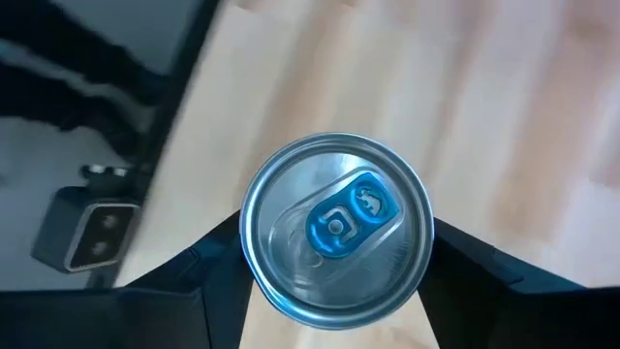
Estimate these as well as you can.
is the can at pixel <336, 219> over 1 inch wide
yes
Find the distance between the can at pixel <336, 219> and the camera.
The depth is 3.3 inches.
